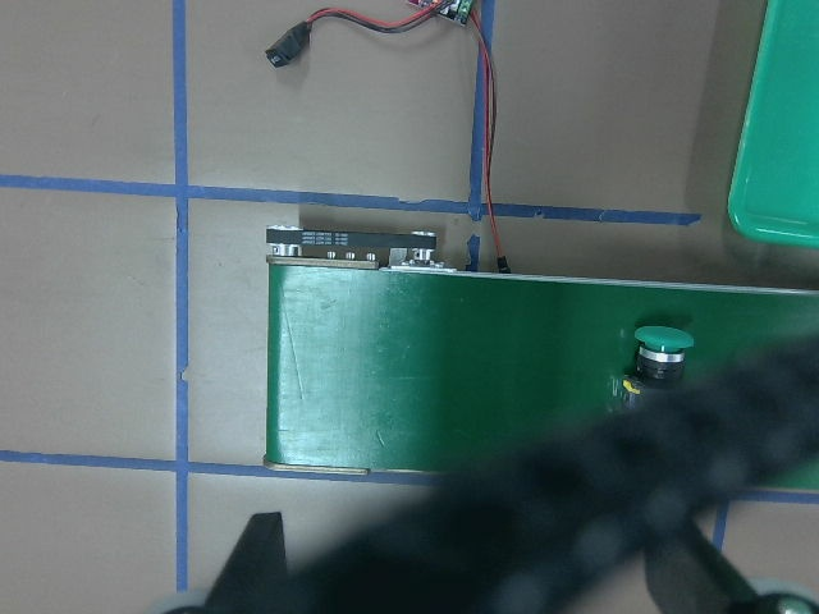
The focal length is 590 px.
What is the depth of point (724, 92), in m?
0.470
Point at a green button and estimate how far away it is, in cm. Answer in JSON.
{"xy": [667, 339], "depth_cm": 41.1}
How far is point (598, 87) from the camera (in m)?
0.470
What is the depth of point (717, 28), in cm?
46.3
